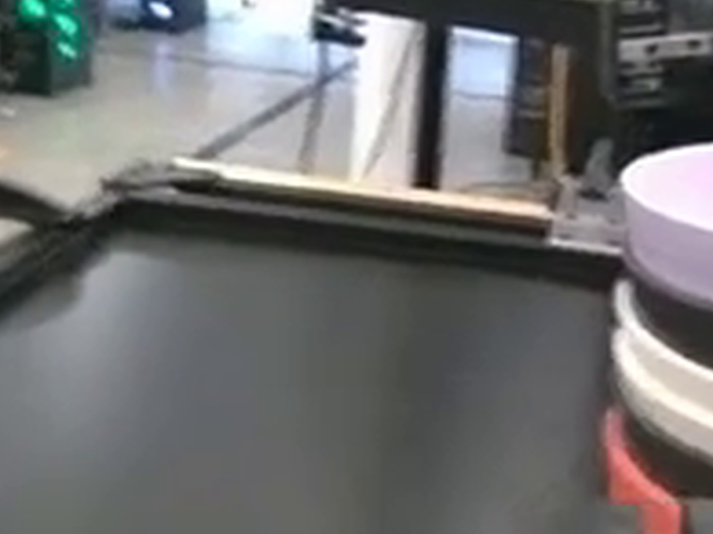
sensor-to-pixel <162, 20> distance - 569cm
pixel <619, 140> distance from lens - 74cm
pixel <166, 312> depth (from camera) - 66cm
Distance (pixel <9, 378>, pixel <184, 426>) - 9cm
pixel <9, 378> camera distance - 57cm
